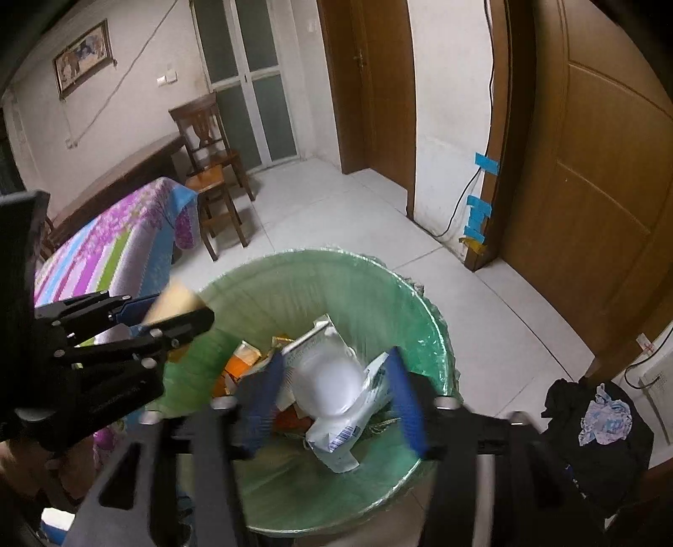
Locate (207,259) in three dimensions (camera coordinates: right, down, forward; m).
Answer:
(-0.800, -0.168, 1.454)

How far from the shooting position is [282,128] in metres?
2.094

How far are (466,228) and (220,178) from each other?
1.278 metres

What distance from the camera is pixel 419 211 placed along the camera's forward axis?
1324 mm

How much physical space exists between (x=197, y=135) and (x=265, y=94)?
2.330 feet

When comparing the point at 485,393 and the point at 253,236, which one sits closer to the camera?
the point at 485,393

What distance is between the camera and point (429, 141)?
998 millimetres

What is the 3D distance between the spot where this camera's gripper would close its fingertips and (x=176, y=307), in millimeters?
113

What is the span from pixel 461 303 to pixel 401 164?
1.077 meters

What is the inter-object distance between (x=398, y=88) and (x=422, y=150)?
1.851 ft

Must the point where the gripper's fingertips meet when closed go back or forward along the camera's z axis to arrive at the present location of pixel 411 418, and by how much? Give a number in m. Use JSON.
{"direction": "back", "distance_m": 0.056}

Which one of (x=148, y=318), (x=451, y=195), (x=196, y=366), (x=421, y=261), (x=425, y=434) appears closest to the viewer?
(x=425, y=434)

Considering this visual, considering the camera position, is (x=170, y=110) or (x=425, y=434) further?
(x=170, y=110)

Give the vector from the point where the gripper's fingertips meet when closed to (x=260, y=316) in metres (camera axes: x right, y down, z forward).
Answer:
(-0.084, -0.004, 0.145)

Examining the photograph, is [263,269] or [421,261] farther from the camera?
[421,261]

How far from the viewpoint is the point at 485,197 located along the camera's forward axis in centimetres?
85.9

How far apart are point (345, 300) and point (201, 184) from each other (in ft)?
4.483

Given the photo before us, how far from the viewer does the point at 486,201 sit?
863mm

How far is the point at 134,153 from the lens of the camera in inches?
53.42

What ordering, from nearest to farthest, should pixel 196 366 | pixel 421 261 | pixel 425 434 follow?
1. pixel 425 434
2. pixel 196 366
3. pixel 421 261

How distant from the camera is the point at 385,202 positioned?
1.616m

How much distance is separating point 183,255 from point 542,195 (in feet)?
6.693

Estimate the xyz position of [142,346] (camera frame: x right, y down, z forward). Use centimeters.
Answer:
(-10.5, 3.2, 10.9)

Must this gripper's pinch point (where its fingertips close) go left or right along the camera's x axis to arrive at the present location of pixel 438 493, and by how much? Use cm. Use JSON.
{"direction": "right", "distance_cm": 2.2}

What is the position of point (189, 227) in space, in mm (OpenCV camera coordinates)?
(-475, -192, 727)

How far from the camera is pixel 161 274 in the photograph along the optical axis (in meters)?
0.417

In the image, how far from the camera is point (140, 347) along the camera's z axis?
10.8 centimetres
